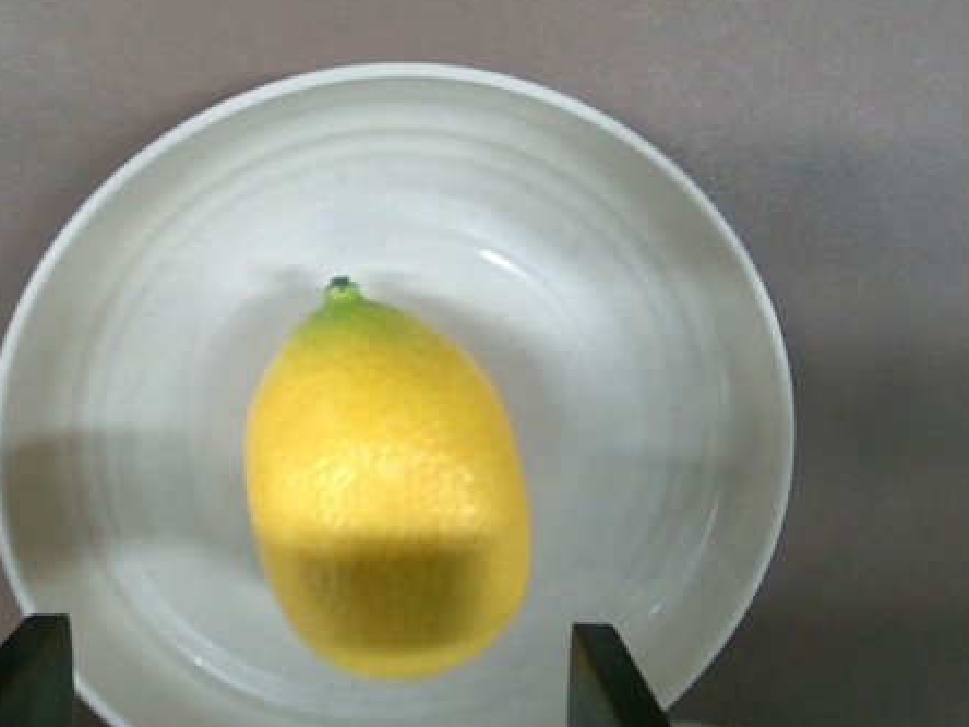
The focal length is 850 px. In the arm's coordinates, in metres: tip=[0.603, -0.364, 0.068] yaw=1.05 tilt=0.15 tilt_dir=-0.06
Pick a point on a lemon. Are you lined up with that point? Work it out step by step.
Lemon: pixel (387, 485)
Spot straight below the gripper: (322, 639)
Offset right in the image ≈ 0.013 m
Offset up in the image ≈ 0.033 m
Image right, in the arm's axes = (cos(yaw), sin(yaw)) = (cos(1.05), sin(1.05)) = (0.498, 0.867)
Image up, in the arm's axes = (-sin(yaw), cos(yaw)) = (-0.867, 0.498)
Move = offset right * image right + offset up * image up = 0.013 * (0.498, 0.867) + 0.033 * (-0.867, 0.498) = (-0.022, 0.028) m
Goal = tip + move = (0.603, -0.364) + (-0.022, 0.028) = (0.581, -0.336) m
Distance to move = sqrt((-0.022)^2 + 0.028^2) = 0.036 m
Lined up (within 0.02 m)? 0.036 >= 0.02, so no
